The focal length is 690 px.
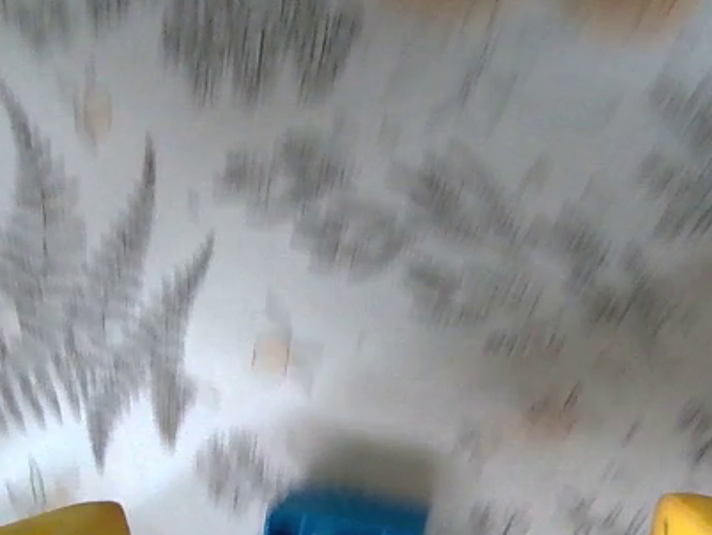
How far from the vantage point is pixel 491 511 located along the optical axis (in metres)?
0.15

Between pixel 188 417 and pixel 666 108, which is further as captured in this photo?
pixel 188 417

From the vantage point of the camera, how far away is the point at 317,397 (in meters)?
0.16

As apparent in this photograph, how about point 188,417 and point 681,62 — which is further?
point 188,417

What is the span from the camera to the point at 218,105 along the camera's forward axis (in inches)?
6.47

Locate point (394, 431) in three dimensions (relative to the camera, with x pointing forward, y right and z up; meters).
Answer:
(0.156, 0.009, -0.037)

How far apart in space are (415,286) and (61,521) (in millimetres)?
90

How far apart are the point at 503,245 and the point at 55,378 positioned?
11.3 centimetres

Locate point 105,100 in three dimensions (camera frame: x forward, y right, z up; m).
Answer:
(0.170, -0.061, 0.041)

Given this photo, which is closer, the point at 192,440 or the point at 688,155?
the point at 688,155

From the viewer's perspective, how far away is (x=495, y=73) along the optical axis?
0.15 meters

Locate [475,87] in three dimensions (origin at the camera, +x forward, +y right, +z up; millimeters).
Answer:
(153, 27, 40)

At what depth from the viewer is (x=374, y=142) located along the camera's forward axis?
6.19 inches

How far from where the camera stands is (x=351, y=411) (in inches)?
6.21

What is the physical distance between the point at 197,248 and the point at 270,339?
1.09 inches

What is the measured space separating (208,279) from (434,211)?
0.06 metres

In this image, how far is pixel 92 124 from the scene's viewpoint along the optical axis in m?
0.17

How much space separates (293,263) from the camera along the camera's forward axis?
161 mm

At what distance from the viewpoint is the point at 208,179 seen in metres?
0.17

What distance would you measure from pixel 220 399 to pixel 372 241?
0.05m

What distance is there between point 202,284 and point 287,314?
2.2 cm
